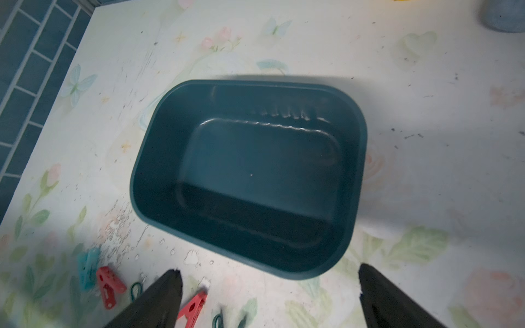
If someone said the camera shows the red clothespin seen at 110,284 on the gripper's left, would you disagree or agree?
agree
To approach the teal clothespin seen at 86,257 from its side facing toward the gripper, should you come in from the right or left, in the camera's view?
right
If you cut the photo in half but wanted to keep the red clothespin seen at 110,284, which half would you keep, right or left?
left
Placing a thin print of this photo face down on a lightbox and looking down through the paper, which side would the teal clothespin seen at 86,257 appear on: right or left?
right
